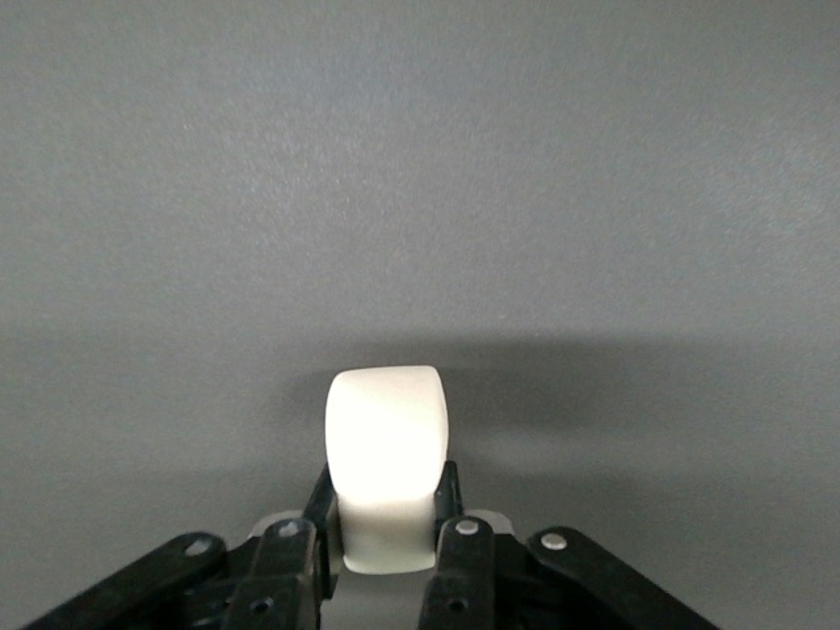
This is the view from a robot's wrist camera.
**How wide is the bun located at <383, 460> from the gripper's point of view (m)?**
0.031 m

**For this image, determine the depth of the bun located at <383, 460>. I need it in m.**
0.139 m

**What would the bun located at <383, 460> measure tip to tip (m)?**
0.059 m

